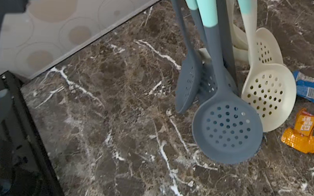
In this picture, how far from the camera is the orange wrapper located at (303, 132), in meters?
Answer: 0.441
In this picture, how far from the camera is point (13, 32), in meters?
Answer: 0.730
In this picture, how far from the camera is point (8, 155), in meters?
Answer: 0.542
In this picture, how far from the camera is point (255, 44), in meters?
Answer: 0.307
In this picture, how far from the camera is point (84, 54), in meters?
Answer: 0.743
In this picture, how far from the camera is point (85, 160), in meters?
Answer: 0.596
